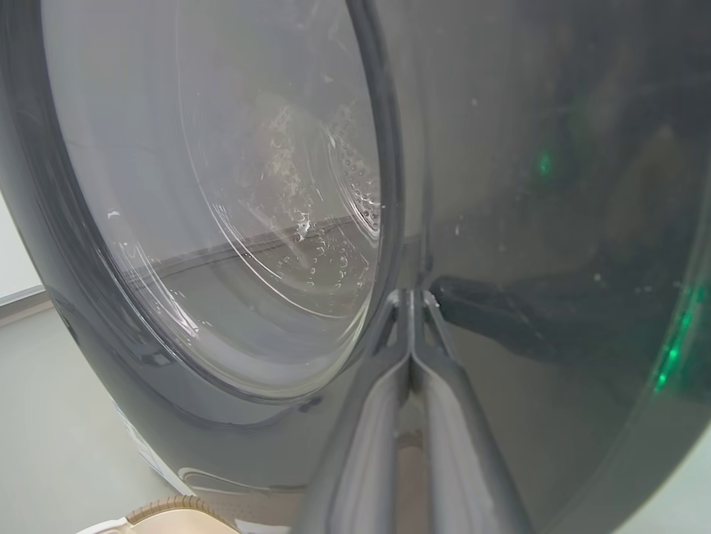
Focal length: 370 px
Hey, which is nearer the camera, point (27, 311) or point (47, 433)? Use a full sentence.
Of the two, point (27, 311) and point (47, 433), the one nearest the camera is point (47, 433).
Which is the more distant of point (40, 514) and point (40, 374)? Use a full sentence.
Seen from the camera, of point (40, 514) and point (40, 374) the further one is point (40, 374).
distance camera point (117, 466)
Use a full sentence.
From the lens, point (117, 466) is about 57.7 centimeters away.
Depth estimate for point (109, 500), please. Use a full sentence.
Along the camera's viewing axis, point (109, 500) is 52.1 centimeters out.
How far back from the lens is point (64, 497)? Use a full sentence.
The estimated depth of point (64, 497) from the camera is 53.0 centimeters.
I'd like to know the distance between point (27, 311) and point (109, 500). Use a full sentence.
distance from point (27, 311) to point (109, 500) is roughly 73.6 centimeters
